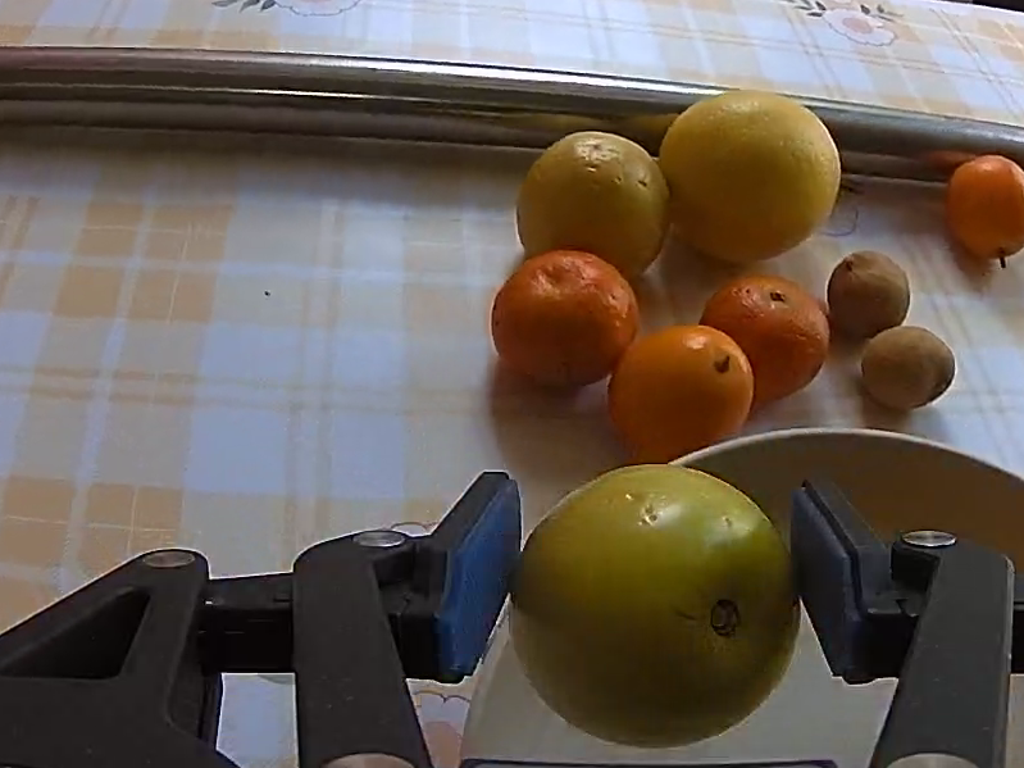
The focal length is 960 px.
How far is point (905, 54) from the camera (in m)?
0.469
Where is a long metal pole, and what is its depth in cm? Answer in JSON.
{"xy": [285, 83], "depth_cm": 29.6}
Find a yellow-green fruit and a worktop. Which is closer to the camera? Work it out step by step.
Yellow-green fruit: at (595, 201), depth: about 27.4 cm
Worktop: at (28, 378), depth: about 22.1 cm
Depths: 22.1 < 27.4
Closer to the camera: worktop
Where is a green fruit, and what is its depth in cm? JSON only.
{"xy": [656, 609], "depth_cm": 11.9}
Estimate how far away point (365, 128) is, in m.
0.309
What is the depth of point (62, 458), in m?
0.209
